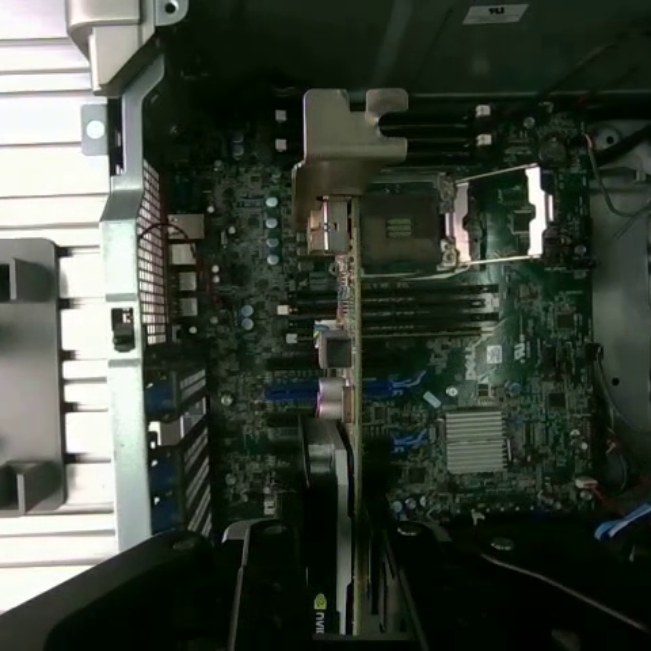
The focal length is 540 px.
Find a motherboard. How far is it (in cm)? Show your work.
Location: (469, 297)
Endpoints: (180, 331), (591, 311)
Size in the image = sqrt((591 - 180)**2 + (331 - 311)**2) = 411 px
Actual size ~ 30.0 cm
Distance from the camera = focal length * actual size / size in the image = 540 * 30.0 / 411 = 39.4 cm
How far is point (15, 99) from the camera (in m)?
0.404
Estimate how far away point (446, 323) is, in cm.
38.9
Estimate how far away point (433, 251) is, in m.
0.388
